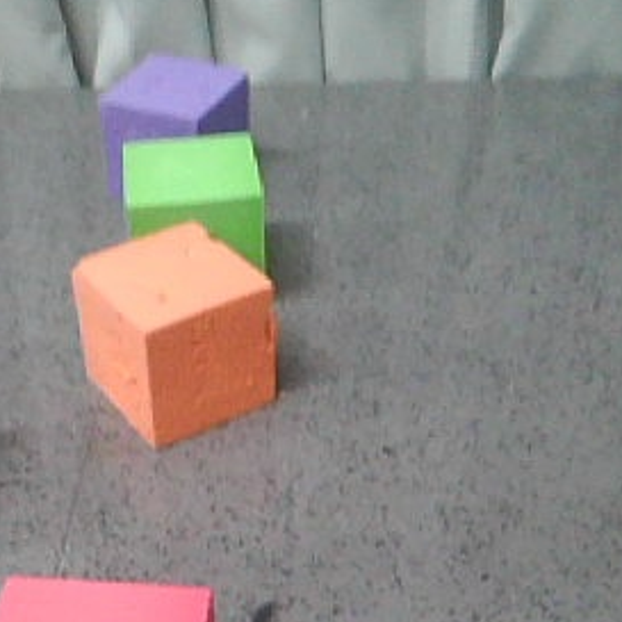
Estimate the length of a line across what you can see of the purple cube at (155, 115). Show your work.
Actual span: about 7.8 cm
Edges: (106, 142), (239, 71)
Apparent span = sqrt((239 - 106)^2 + (142 - 71)^2) = 151 px
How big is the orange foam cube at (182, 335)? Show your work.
Actual span: about 8.3 cm
Edges: (146, 237), (215, 425)
Apparent span = sqrt((215 - 146)^2 + (425 - 237)^2) = 200 px
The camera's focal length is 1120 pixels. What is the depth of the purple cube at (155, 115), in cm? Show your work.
Distance = focal length * actual span / apparent span = 1120 * 7.8 / 151 = 57.9 cm
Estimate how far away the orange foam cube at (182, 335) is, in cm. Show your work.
Distance = focal length * actual span / apparent span = 1120 * 8.3 / 200 = 46.5 cm
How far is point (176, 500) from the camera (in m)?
0.44
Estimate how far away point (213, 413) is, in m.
0.46
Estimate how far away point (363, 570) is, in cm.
40.5
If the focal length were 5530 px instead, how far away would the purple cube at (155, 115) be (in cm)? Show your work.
Distance = focal length * actual span / apparent span = 5530 * 7.8 / 151 = 285.7 cm
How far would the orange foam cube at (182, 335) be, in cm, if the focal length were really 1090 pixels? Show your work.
Distance = focal length * actual span / apparent span = 1090 * 8.3 / 200 = 45.2 cm
